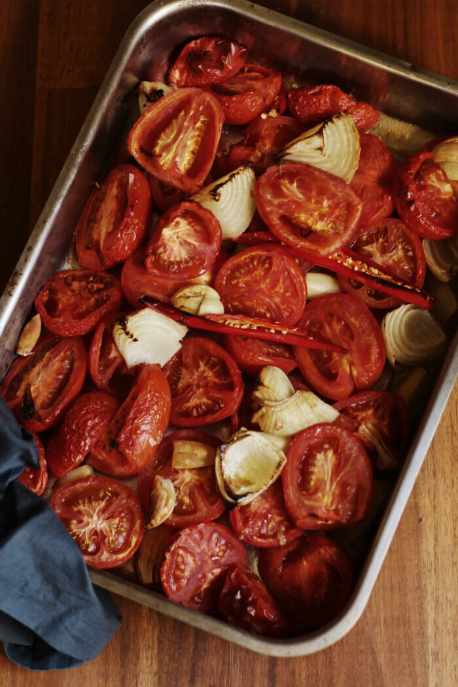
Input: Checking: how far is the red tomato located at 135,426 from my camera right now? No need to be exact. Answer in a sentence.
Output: The red tomato located at 135,426 has a depth from the camera of 22 inches.
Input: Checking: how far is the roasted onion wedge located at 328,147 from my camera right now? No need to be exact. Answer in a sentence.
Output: The roasted onion wedge located at 328,147 has a depth from the camera of 23 inches.
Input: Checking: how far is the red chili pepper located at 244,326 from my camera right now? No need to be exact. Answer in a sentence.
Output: The red chili pepper located at 244,326 has a depth from the camera of 23 inches.
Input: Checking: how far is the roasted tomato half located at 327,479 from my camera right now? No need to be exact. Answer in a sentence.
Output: The roasted tomato half located at 327,479 has a depth from the camera of 23 inches.
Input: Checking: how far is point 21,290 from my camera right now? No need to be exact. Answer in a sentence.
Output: Point 21,290 has a depth from the camera of 23 inches.
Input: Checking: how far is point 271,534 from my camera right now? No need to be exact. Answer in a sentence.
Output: Point 271,534 has a depth from the camera of 23 inches.
